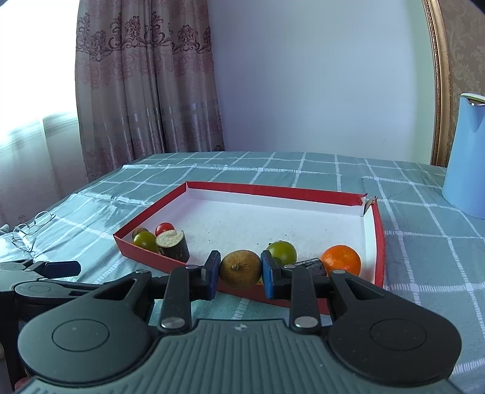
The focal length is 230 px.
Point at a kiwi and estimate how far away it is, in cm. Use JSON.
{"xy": [241, 268], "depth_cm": 12.2}
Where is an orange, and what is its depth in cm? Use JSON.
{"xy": [339, 256], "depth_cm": 20.0}
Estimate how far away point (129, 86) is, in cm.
83.4
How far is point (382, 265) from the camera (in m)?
0.18
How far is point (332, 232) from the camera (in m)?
0.29
